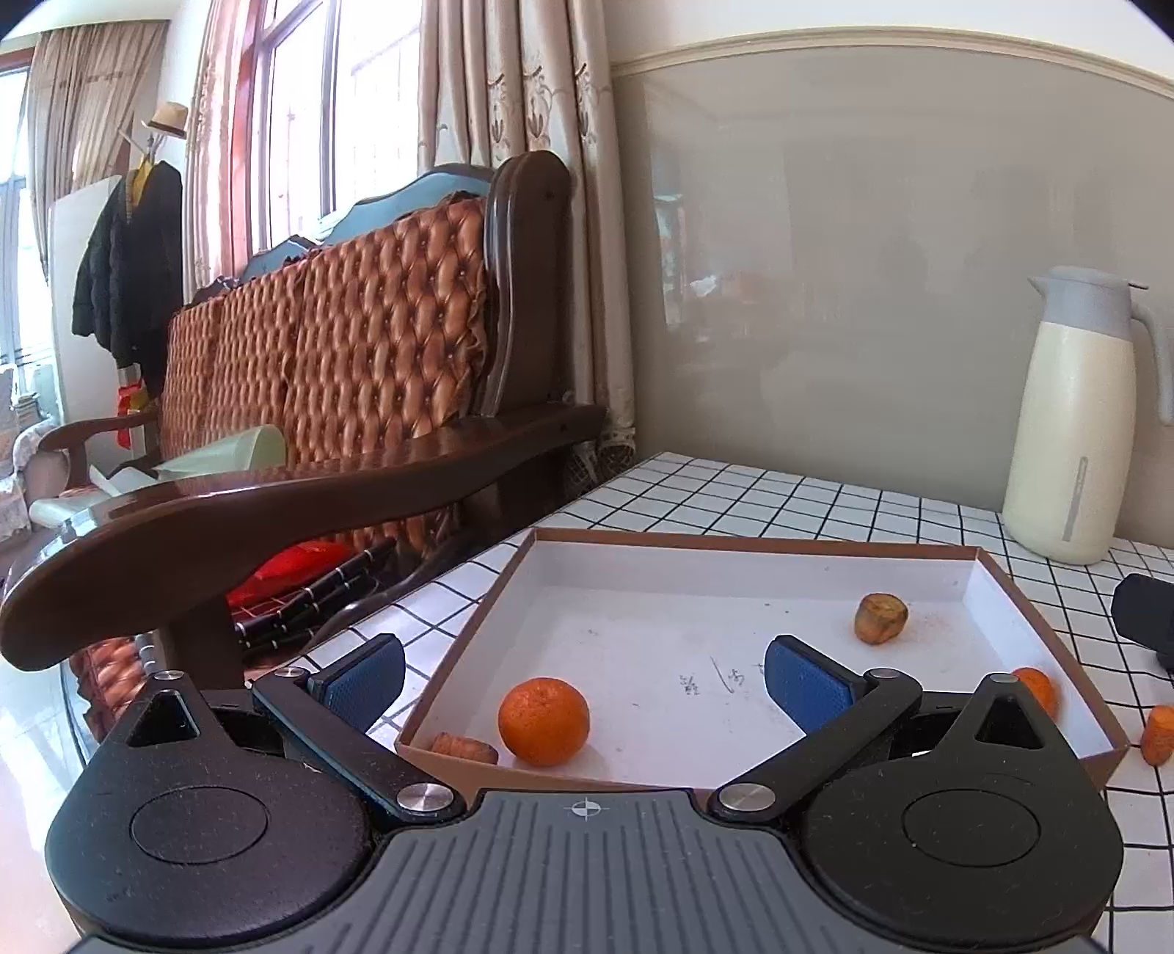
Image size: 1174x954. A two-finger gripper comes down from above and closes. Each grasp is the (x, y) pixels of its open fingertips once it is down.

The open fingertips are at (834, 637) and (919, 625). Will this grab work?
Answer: Yes

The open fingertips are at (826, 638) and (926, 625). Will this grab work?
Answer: Yes

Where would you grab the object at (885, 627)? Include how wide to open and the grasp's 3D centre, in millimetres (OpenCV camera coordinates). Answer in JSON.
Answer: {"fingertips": [[830, 626], [924, 633]], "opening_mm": 65, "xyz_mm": [183, 78, 304]}

